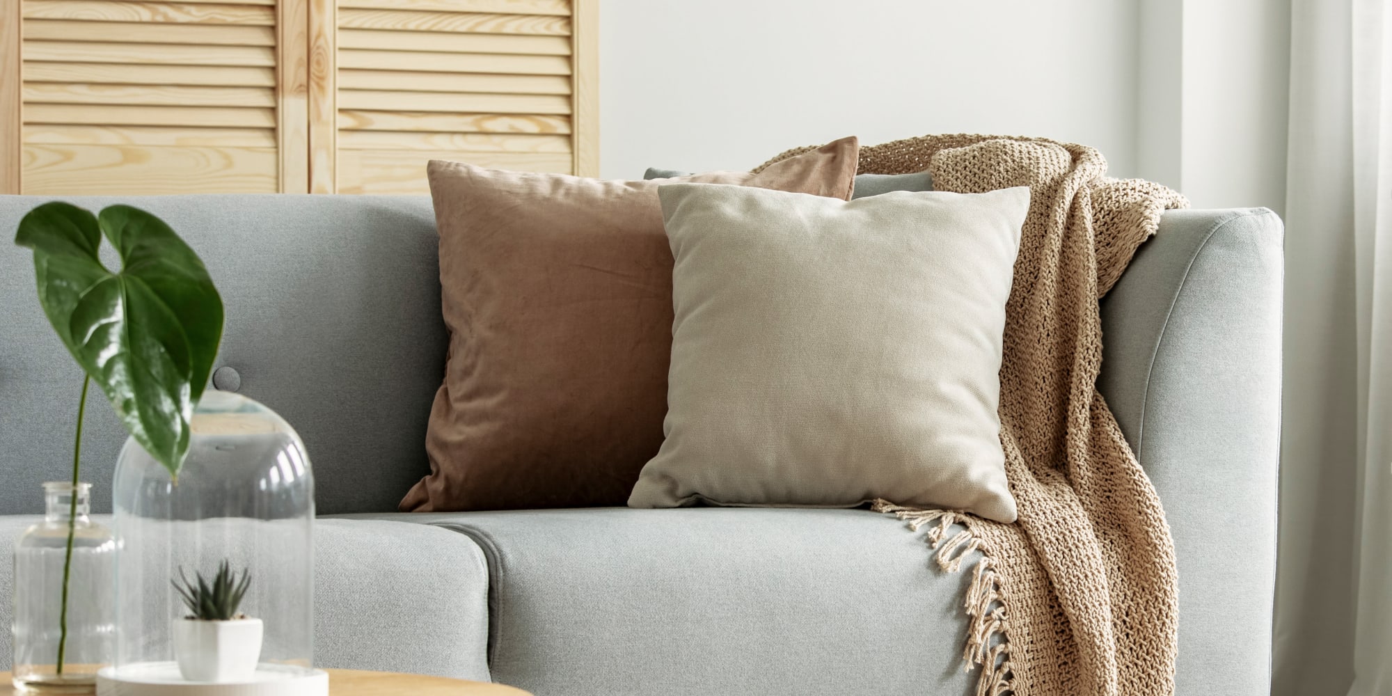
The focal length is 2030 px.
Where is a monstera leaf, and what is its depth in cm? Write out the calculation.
Pixel: (129, 314)
Endpoints: (68, 203), (185, 454)
Size in pixels = √((185 - 68)² + (454 - 203)²) = 277 px
Real size ≈ 24.1 cm
Depth = focal length · real size / size in pixels = 2030 · 24.1 / 277 = 176.6 cm
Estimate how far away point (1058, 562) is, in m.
2.877
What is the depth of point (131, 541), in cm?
197.0
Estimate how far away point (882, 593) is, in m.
2.751
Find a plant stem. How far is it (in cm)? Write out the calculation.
Pixel: (71, 525)
Endpoints: (57, 672), (85, 374)
Size in pixels = √((85 - 57)² + (672 - 374)²) = 299 px
Real size ≈ 27.8 cm
Depth = focal length · real size / size in pixels = 2030 · 27.8 / 299 = 188.7 cm
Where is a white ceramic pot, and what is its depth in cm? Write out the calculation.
Pixel: (217, 649)
Endpoints: (174, 649), (259, 649)
Size in pixels = 259 - 174 = 85 px
Real size ≈ 7.8 cm
Depth = focal length · real size / size in pixels = 2030 · 7.8 / 85 = 186.3 cm
